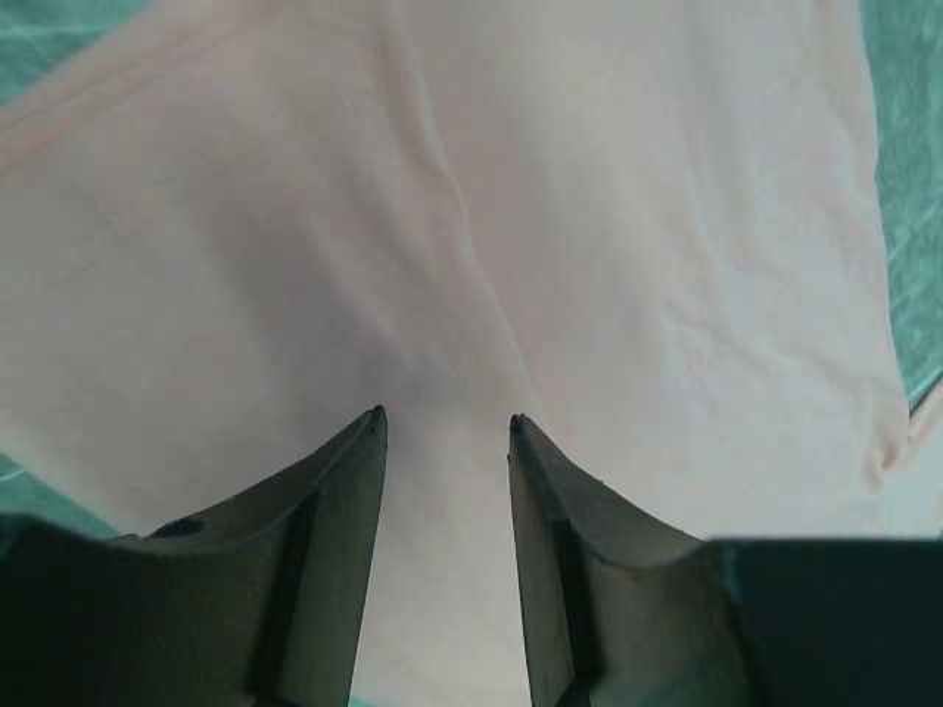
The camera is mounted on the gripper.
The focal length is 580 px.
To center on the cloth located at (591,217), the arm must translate right.
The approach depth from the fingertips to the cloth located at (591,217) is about nine centimetres.
